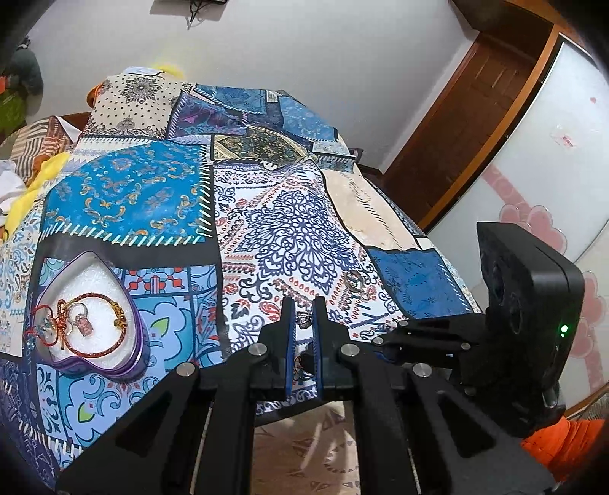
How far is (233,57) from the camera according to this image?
38.49 inches

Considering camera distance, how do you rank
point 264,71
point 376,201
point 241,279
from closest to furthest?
point 241,279 → point 376,201 → point 264,71

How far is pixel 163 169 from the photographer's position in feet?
0.855

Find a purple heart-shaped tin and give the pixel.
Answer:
(91, 316)

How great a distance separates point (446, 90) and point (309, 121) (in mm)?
1765

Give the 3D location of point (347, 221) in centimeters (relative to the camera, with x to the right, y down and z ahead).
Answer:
(5.7, -3.2, 31.4)

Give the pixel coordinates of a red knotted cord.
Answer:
(56, 328)

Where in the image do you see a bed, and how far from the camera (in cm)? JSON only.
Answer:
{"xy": [289, 236], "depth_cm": 21.9}

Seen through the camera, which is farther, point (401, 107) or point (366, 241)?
point (401, 107)

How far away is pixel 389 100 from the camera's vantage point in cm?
159.2

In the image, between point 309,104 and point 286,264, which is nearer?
point 286,264

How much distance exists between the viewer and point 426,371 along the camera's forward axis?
62 mm

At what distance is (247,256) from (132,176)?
19.4 centimetres

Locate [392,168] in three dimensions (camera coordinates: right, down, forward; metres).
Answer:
(0.856, -0.757, 2.105)

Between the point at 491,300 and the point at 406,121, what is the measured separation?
2.273 m

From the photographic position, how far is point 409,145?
1.906 m

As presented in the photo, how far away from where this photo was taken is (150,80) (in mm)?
374

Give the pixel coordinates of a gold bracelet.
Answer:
[113, 328]

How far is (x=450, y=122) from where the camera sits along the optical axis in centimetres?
149.0

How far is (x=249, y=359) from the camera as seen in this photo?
7.3cm

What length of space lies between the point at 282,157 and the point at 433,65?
202.0 cm

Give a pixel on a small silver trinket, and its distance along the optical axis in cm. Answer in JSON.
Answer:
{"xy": [302, 318], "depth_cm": 17.3}
